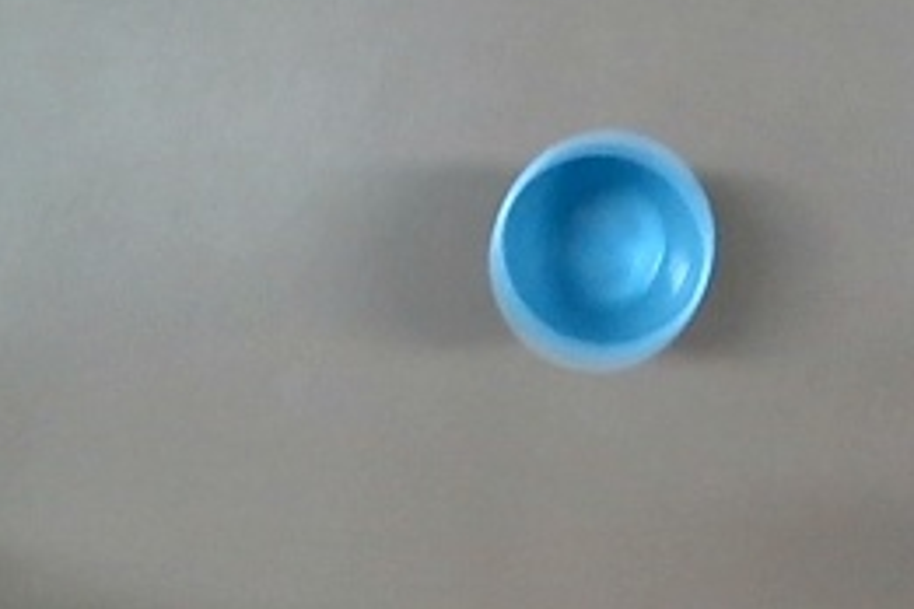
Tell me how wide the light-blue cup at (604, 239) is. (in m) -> 0.090 m
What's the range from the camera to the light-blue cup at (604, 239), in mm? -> 575 mm
